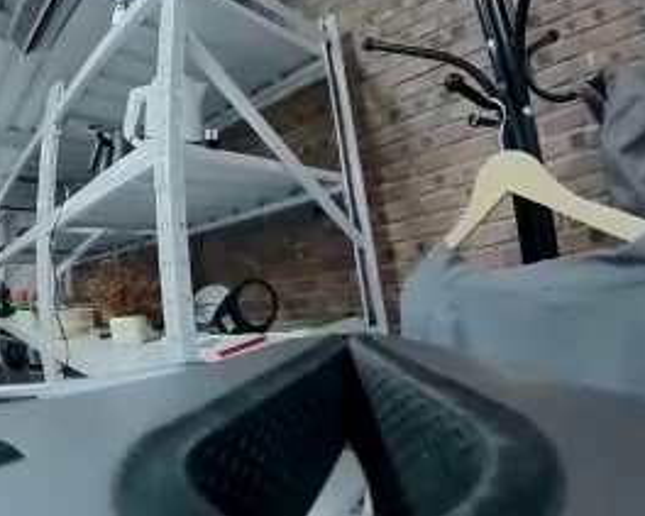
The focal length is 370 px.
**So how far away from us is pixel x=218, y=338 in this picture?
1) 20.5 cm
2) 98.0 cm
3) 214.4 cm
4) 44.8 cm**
2

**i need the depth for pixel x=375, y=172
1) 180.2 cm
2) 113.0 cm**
2

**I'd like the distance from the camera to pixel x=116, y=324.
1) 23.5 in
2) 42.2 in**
2

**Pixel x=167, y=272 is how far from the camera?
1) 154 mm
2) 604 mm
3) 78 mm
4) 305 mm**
2

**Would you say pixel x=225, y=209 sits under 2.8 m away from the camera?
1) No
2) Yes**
2

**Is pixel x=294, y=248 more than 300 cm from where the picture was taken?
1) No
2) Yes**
1

